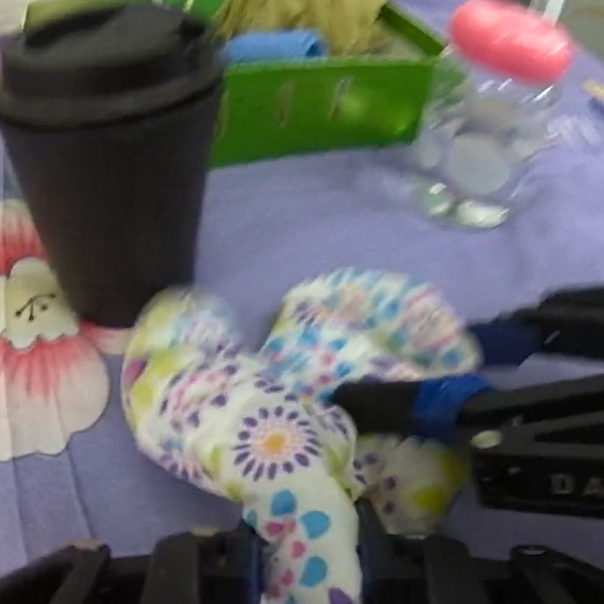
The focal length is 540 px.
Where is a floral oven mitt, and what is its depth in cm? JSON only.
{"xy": [243, 425], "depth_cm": 14.3}
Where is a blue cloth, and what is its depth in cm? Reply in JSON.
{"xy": [299, 43], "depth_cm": 27.7}
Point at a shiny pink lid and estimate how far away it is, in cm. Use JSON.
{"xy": [503, 36], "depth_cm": 20.9}
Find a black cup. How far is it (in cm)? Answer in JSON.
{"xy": [104, 105], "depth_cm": 13.7}
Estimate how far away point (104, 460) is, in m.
0.183
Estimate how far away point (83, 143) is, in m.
0.141
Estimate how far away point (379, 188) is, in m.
0.313
